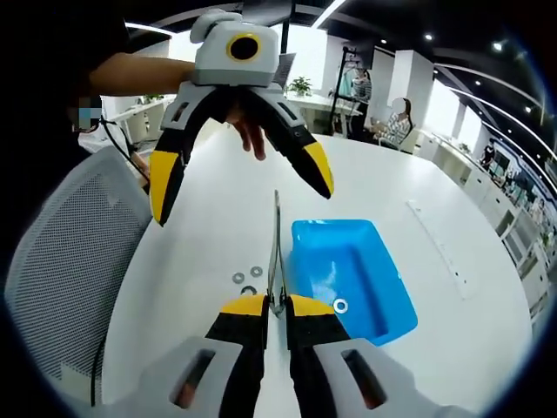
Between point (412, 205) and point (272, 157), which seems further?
point (272, 157)

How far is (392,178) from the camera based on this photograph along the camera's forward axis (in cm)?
49.4

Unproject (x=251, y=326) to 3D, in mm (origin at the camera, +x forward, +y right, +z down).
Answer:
(70, -13, 51)

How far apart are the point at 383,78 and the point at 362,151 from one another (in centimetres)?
399.0

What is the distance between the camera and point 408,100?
1.33 metres

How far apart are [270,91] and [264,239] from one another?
0.666 ft

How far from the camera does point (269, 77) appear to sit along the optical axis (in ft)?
0.46

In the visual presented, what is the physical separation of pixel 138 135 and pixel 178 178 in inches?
154.82

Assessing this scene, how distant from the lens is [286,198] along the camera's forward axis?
35.7 centimetres

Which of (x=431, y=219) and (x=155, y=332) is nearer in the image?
(x=155, y=332)

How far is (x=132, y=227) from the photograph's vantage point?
249mm

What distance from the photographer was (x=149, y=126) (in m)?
2.49

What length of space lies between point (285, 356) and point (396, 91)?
452.0cm

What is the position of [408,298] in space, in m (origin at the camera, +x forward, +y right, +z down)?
(0.153, 0.145, 0.096)

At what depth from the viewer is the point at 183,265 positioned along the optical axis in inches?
8.77

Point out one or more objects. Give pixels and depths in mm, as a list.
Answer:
- shallow blue rectangular plastic container [348,262]: 252 mm

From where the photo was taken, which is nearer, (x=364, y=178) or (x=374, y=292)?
(x=374, y=292)

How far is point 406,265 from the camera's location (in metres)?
0.25
